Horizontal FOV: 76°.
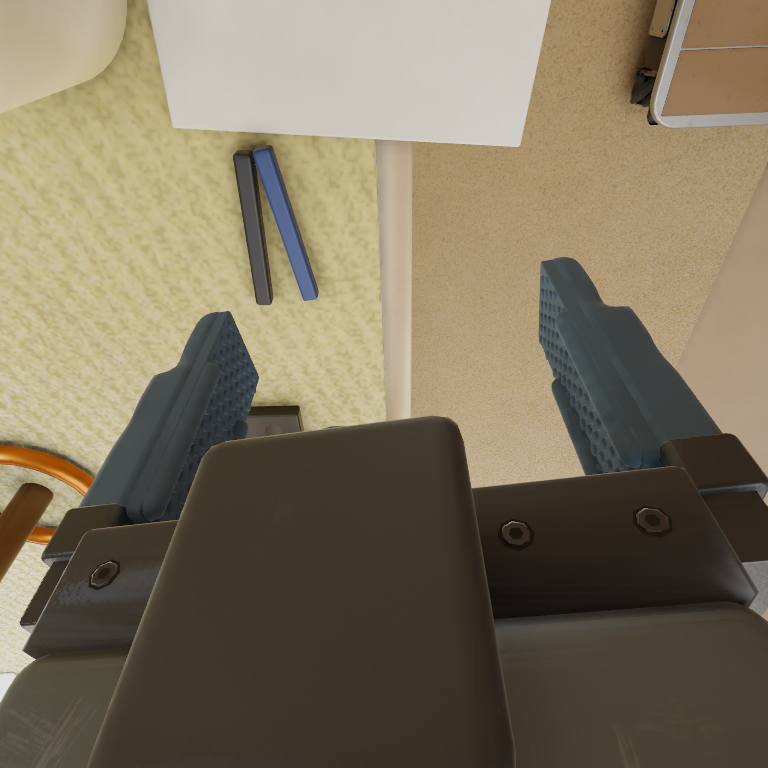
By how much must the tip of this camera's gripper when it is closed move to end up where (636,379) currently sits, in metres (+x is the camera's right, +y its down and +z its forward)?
(0.049, 0.018, -0.059)

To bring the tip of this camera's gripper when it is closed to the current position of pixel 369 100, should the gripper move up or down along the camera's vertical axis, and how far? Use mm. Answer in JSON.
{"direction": "up", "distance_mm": 121}

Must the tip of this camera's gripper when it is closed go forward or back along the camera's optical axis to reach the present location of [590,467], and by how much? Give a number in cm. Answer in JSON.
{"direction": "back", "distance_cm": 4.4}

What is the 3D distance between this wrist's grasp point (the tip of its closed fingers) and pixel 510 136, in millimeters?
159

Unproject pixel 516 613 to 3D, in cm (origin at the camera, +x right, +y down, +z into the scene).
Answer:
(1.6, 2.8, 5.9)

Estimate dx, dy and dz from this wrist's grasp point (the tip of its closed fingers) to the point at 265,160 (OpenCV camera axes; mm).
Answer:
(-62, -96, 97)

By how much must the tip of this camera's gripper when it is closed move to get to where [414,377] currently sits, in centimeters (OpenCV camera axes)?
(8.0, 0.2, 115.1)

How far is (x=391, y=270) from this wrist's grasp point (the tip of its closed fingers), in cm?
16.6

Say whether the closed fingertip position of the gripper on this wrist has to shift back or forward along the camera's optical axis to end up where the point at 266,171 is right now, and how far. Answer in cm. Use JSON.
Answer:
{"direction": "forward", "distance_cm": 10.1}

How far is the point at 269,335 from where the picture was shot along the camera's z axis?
33.7 cm

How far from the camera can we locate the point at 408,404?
38.9 centimetres

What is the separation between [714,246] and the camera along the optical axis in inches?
42.22

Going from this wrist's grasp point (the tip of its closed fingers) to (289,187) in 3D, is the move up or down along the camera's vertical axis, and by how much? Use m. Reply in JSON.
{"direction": "up", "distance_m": 0.090}

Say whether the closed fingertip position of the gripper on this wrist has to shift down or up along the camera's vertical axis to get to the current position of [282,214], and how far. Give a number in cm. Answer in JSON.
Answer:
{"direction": "up", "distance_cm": 7.5}

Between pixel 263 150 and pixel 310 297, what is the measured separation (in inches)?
3.42

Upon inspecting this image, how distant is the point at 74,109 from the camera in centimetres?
24.8

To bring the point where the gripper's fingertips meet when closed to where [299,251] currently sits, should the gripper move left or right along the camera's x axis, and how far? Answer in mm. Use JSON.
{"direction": "left", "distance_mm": 50}

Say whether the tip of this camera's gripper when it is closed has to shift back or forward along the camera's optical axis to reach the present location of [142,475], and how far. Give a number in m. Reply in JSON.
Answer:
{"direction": "back", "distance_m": 0.053}
